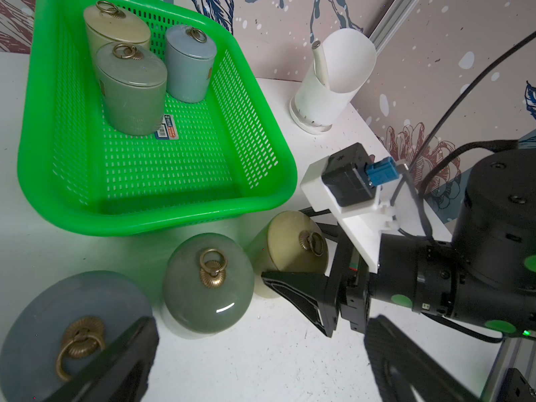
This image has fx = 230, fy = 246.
**Which would a vertical shutter slit moving right-to-left across the frame expose last, the blue-grey glazed cylindrical canister at x=49, y=313 or the sage-green glazed cylindrical canister at x=209, y=299?
A: the sage-green glazed cylindrical canister B: the blue-grey glazed cylindrical canister**
B

**Sweeping the blue-grey glazed cylindrical canister at x=49, y=313 closer to the cream glazed cylindrical canister at x=293, y=243: fingers go on which side of the blue-grey glazed cylindrical canister at x=49, y=313, left or right, in the camera view?
A: left B: right**
A

**Hit the bright green perforated plastic basket at x=153, y=222 from its right side, as seen in the image: would it move toward the picture's middle?
A: yes B: no**
B

**If the image were mistakenly rotated a full 360 degrees, which side of centre would the bright green perforated plastic basket at x=153, y=222 land on, left or right?
A: right B: left**
B

**If a conveyor moved the sage-green glazed cylindrical canister at x=209, y=299 sideways until it reached the gripper, would it carry the sage-green glazed cylindrical canister at x=209, y=299 right or left in the camera image?
A: left B: right**
B

